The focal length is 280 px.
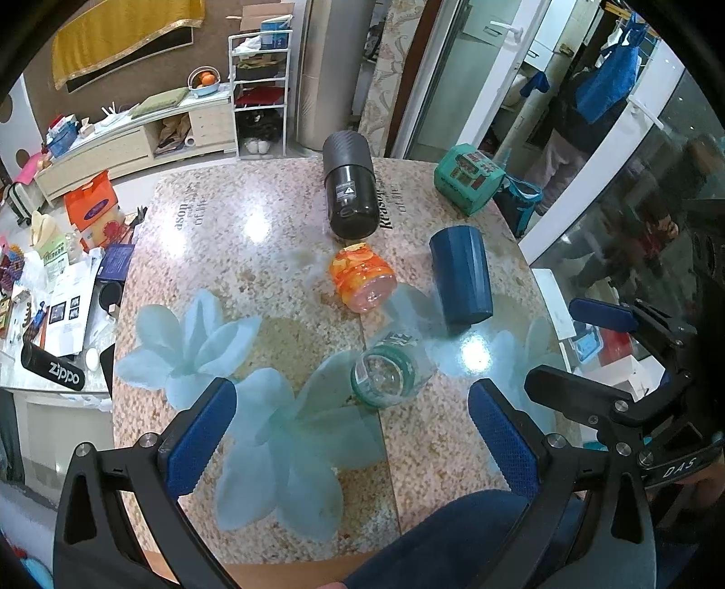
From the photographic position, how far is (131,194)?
123.4cm

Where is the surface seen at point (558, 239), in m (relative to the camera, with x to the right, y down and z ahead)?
(0.612, -0.185, 0.662)

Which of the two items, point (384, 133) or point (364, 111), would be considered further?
point (384, 133)

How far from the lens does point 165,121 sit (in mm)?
1215

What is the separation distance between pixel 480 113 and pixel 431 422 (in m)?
1.10

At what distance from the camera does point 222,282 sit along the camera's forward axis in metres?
0.32

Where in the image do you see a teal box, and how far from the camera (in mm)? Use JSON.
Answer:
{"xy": [469, 179], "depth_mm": 385}

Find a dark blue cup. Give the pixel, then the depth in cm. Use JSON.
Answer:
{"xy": [461, 276], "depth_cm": 31.2}

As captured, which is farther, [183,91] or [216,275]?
[183,91]

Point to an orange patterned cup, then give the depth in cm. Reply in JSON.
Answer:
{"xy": [362, 282], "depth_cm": 27.9}

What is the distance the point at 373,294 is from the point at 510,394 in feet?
0.75

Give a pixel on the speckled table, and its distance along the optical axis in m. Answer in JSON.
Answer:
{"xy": [254, 253], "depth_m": 0.344}

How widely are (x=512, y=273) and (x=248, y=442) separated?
0.45 m

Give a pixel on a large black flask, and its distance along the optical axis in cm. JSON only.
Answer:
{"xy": [349, 190], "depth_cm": 32.8}

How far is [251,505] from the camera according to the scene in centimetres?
21.3

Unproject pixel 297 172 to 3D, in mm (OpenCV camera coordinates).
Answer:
(-100, -217, 427)

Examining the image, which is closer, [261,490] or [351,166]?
[261,490]

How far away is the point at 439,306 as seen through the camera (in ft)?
1.17

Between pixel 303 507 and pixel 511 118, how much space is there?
6.543 ft

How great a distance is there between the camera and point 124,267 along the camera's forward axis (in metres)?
0.55

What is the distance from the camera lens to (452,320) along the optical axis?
33.0cm

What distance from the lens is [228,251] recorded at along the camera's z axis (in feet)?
1.11

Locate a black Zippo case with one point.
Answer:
(52,367)
